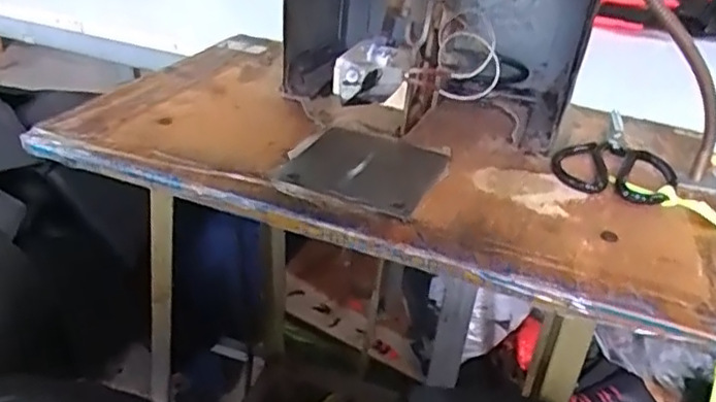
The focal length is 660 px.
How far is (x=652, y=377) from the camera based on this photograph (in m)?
1.159

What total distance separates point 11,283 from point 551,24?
2.214 ft

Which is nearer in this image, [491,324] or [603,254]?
[603,254]

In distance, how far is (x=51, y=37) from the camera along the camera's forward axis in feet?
3.566

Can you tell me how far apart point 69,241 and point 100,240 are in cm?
4.0

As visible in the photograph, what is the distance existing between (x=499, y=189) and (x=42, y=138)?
0.416 metres

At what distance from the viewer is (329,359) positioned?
122.8 cm

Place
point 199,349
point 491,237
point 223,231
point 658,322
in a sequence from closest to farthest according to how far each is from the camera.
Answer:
point 658,322
point 491,237
point 223,231
point 199,349

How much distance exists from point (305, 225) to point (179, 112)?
0.240 m

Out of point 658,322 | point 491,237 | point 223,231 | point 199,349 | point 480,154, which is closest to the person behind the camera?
point 658,322

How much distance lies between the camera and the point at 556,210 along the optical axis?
551mm

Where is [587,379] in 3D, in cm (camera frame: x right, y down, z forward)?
(40.0, 31.2, 114.1)

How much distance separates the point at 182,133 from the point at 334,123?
0.503ft

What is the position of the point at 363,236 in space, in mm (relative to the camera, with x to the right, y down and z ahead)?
(4, 27, 505)

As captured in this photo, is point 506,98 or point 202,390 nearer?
point 506,98

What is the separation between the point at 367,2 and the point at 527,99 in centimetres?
23.9

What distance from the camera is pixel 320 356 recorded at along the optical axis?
48.31 inches

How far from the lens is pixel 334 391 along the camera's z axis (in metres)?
1.220

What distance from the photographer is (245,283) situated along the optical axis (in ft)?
3.846

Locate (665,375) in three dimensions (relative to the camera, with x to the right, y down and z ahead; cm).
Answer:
(53.6, 30.4, 114.1)

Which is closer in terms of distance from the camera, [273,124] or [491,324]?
[273,124]

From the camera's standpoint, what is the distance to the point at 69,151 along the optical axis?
0.576 m

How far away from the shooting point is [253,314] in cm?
120.4
